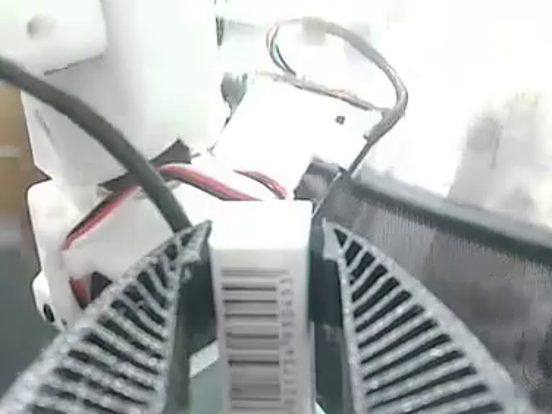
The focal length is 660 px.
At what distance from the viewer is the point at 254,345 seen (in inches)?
5.28

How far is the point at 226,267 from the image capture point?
128 mm

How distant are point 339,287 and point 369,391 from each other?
0.099 feet

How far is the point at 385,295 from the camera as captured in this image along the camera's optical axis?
0.374 ft

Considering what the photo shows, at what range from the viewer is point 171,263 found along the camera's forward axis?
0.12m

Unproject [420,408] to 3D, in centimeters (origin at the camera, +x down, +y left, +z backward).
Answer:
(2.7, -1.9, -8.9)

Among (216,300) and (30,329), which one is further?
(30,329)

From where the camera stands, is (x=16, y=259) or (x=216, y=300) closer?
(x=216, y=300)

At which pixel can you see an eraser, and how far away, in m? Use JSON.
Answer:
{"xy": [260, 369], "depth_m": 0.136}

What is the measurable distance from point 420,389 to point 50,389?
5.0 centimetres

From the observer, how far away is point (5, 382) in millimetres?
487

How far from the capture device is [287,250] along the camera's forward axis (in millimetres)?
127

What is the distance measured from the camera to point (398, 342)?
10.2 cm

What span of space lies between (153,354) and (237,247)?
3.0 centimetres

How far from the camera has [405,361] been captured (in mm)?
97

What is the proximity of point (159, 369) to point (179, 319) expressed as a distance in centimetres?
1.7

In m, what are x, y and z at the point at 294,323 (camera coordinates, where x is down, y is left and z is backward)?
(0.023, -0.004, -0.132)
